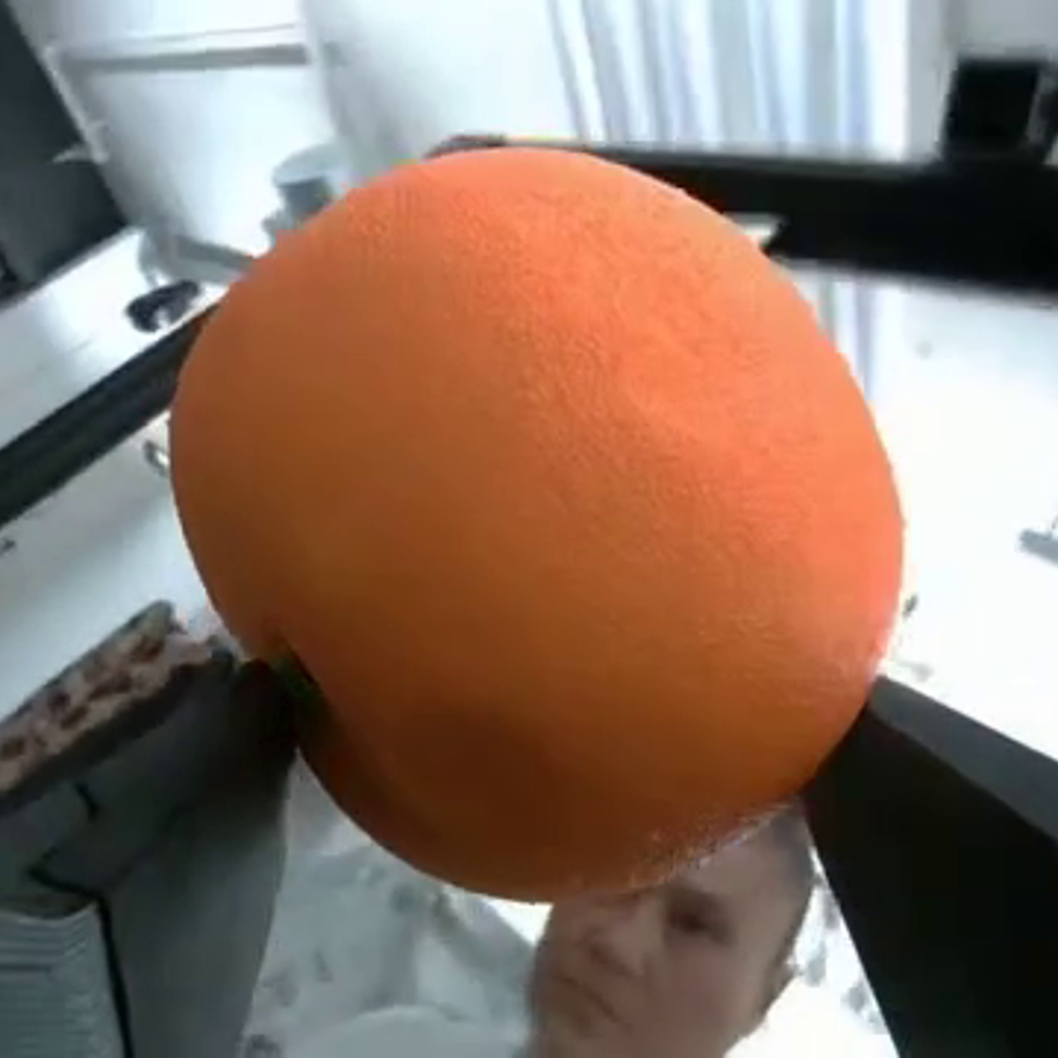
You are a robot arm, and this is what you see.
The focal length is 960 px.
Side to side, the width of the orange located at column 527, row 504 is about 0.06 m.
